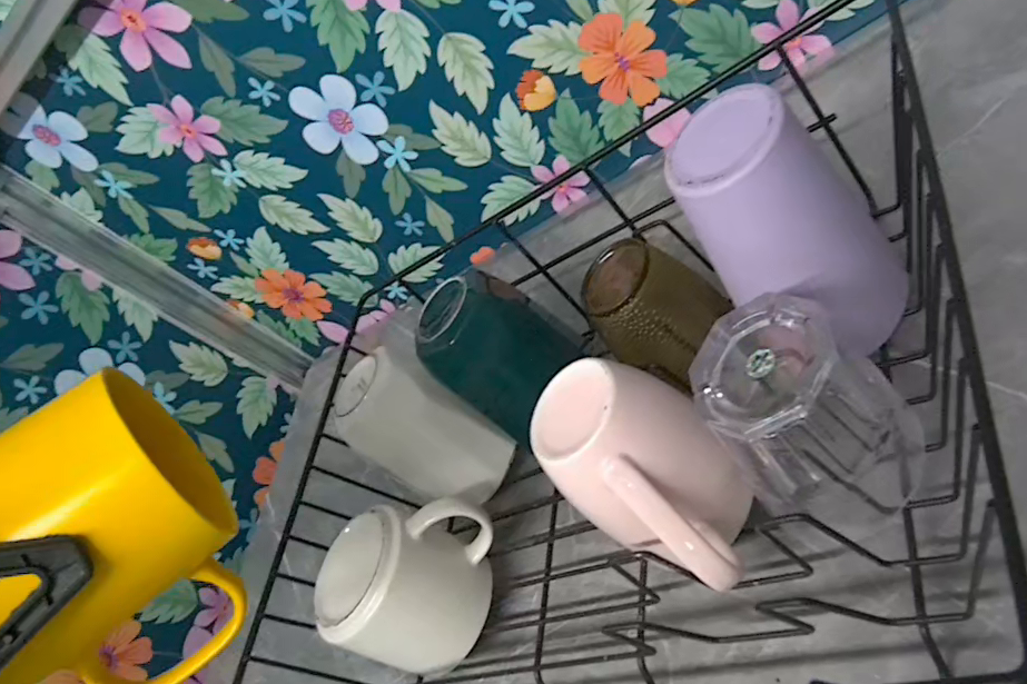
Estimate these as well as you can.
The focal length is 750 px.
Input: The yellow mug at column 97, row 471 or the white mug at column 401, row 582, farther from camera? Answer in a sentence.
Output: Depth comparison of the yellow mug at column 97, row 471 and the white mug at column 401, row 582: the farther is the white mug.
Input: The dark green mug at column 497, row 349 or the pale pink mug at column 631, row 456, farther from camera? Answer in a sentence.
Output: Depth comparison of the dark green mug at column 497, row 349 and the pale pink mug at column 631, row 456: the farther is the dark green mug.
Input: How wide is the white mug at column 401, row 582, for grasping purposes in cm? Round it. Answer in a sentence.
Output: The width of the white mug at column 401, row 582 is 11 centimeters.
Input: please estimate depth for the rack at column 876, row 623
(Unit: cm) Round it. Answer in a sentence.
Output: The z-distance from the camera to the rack at column 876, row 623 is 33 centimeters.
